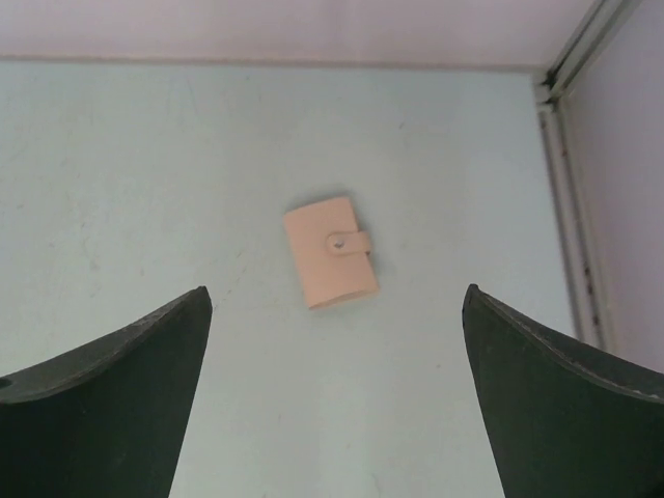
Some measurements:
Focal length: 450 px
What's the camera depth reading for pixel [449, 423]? Looks like 421 mm.
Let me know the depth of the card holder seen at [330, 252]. The camera is 455 mm from the card holder seen at [330, 252].
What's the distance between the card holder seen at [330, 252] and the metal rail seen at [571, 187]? Just about 302 mm.
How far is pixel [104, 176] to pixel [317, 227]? Around 253 mm, point to point.
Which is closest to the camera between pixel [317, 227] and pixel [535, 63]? Pixel [317, 227] is closer to the camera.
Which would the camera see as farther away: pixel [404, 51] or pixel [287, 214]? I'd go with pixel [404, 51].
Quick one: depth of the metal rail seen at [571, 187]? About 521 mm.
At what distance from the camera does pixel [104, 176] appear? Looks like 506 mm.
